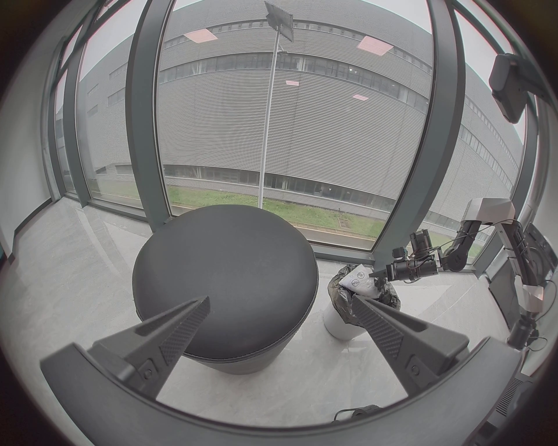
Which one is closer up, the spot at (192,274) or the spot at (372,174)?
A. the spot at (192,274) B. the spot at (372,174)
A
Which one is closer up, the spot at (374,257) or the spot at (360,170)?
A. the spot at (360,170) B. the spot at (374,257)
A
Depth estimate for the spot at (261,217), please.
A. 58 centimeters B. 32 centimeters
B
